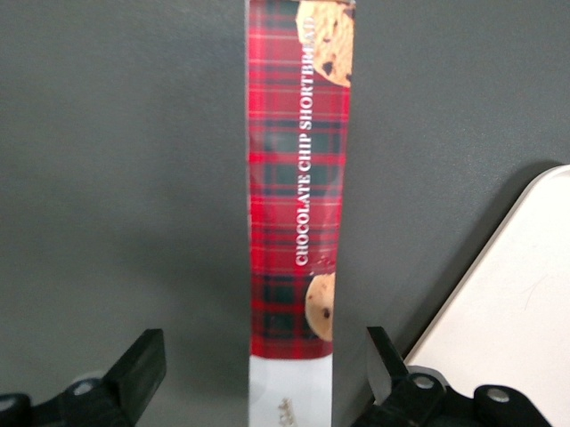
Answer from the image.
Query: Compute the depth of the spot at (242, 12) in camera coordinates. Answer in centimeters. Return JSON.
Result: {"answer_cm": 20.1}
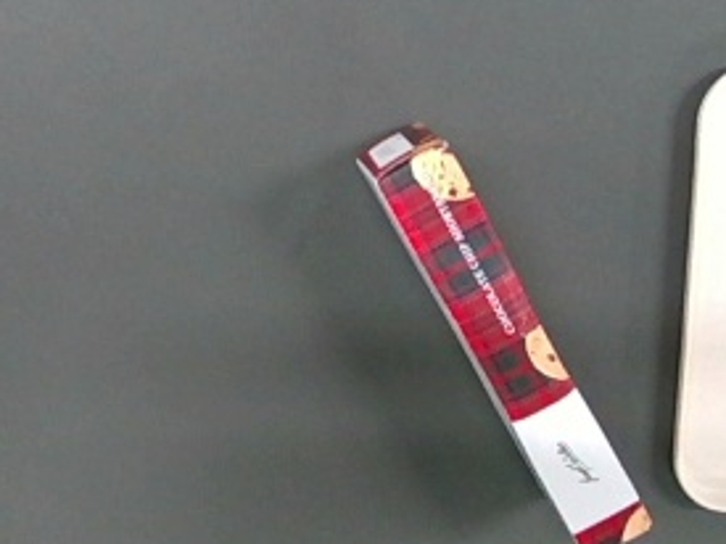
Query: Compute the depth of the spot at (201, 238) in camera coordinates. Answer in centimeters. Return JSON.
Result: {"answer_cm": 58.1}
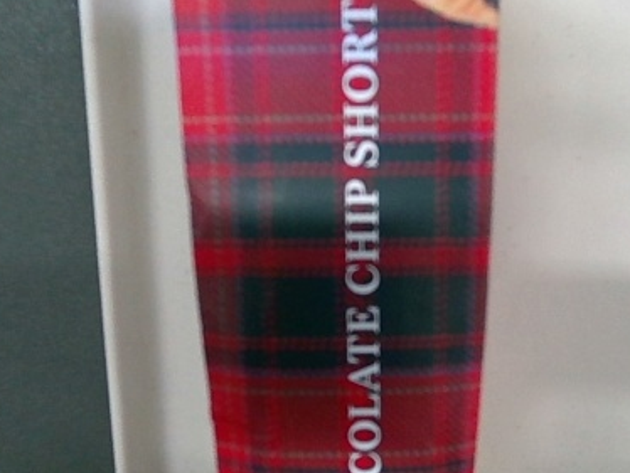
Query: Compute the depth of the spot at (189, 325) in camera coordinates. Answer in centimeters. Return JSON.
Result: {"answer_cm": 17.5}
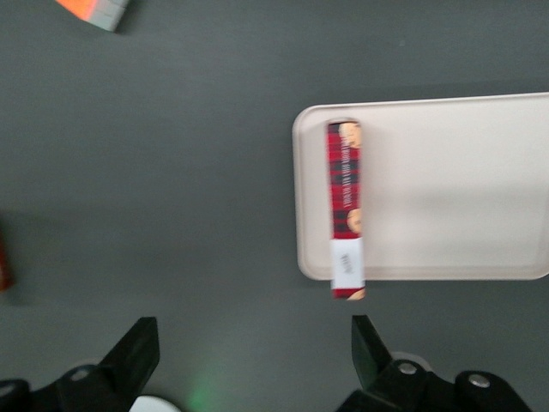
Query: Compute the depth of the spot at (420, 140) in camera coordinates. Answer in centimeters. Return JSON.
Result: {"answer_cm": 44.5}
